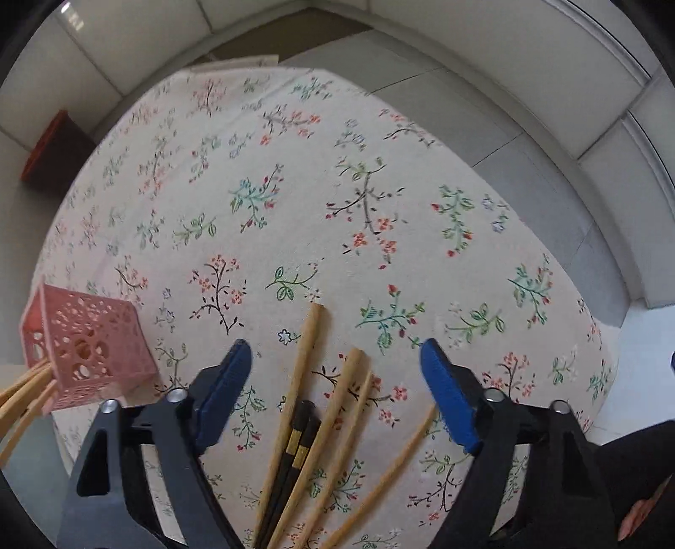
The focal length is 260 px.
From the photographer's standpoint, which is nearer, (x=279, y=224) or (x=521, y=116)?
(x=279, y=224)

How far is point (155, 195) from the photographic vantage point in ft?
0.630

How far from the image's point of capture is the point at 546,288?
150 millimetres

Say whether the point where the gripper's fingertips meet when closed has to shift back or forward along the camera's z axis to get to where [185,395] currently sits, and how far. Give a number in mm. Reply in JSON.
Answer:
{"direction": "back", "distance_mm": 63}

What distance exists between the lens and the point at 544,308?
0.148 metres

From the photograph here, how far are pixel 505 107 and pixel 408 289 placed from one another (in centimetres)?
65.9

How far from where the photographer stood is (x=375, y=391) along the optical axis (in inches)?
5.93

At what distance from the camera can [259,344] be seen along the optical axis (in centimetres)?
16.1

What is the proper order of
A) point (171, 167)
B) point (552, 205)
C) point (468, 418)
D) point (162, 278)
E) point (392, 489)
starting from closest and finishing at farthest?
point (468, 418) → point (392, 489) → point (162, 278) → point (171, 167) → point (552, 205)

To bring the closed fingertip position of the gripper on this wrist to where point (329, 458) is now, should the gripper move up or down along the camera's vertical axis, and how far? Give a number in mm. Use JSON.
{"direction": "down", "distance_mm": 87}

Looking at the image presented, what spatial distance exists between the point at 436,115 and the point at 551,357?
55.7 centimetres

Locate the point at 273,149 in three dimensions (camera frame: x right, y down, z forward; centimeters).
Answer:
(-5.2, -10.2, 18.8)

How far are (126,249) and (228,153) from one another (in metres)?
0.133

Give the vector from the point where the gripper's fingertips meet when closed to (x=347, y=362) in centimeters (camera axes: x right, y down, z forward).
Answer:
(0.6, 1.8, 2.2)

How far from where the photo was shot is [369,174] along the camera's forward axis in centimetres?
17.7

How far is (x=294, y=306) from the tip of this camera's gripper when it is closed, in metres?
0.046

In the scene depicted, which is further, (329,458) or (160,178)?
(160,178)

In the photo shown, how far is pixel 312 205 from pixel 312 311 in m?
0.072

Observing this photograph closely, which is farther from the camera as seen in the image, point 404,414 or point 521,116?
point 521,116

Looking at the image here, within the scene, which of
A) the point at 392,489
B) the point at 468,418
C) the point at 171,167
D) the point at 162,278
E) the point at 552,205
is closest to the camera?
the point at 468,418

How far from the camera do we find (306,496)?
0.138m

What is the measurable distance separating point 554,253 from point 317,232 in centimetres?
52.8

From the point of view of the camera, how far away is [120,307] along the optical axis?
156 millimetres

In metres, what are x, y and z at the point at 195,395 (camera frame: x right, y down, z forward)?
(-0.046, 0.039, 0.069)

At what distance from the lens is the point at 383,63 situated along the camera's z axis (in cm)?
53.2

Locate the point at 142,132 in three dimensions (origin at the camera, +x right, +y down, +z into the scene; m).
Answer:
(-0.229, -0.168, 0.205)
